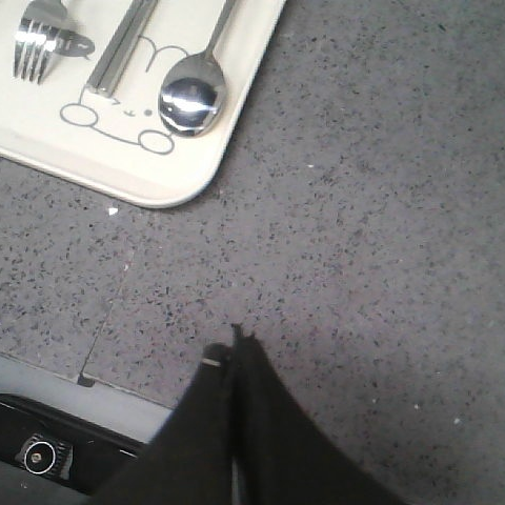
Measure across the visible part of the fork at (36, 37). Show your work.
Real size ≈ 2.3 cm
Endpoints: (18, 30), (56, 46)
Size in the image = √((56 - 18)² + (46 - 30)²) = 41 px
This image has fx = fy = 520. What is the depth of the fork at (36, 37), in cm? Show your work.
Distance from the camera = focal length · real size / size in the image = 520 · 2.3 / 41 = 29.2 cm
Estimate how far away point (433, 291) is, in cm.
27.4
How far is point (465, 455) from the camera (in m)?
0.249
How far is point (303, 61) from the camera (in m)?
0.318
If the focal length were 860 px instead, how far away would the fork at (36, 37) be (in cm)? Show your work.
Distance from the camera = focal length · real size / size in the image = 860 · 2.3 / 41 = 48.2 cm
